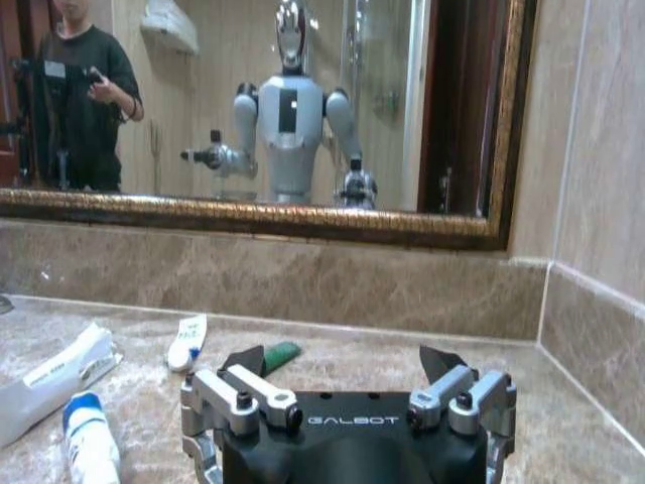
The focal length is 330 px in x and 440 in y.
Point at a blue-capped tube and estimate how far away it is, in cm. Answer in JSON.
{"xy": [90, 435], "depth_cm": 32.5}
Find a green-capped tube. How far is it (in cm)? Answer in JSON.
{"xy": [277, 353], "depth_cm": 52.5}
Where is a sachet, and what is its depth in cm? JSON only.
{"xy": [50, 378], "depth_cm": 40.3}
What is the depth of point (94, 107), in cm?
155.7
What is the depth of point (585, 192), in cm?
54.2
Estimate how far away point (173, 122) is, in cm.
279.8
